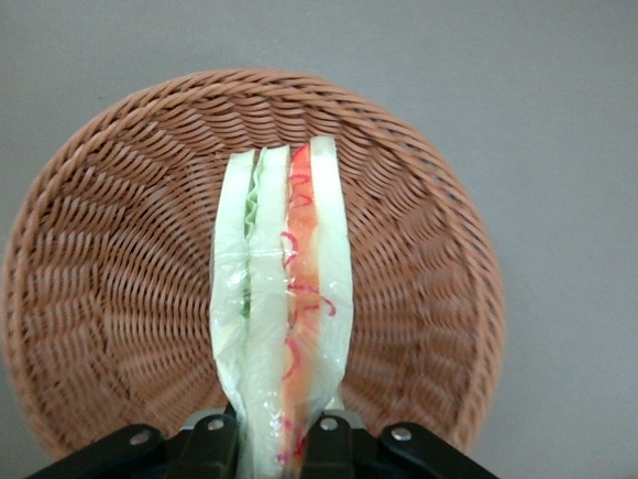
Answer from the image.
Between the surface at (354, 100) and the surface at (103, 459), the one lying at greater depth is the surface at (354, 100).
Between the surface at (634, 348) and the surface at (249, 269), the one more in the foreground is the surface at (249, 269).
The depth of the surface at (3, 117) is 28.9 centimeters.
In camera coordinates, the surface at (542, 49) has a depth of 27.9 centimeters.
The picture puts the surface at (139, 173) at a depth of 26.6 centimeters.
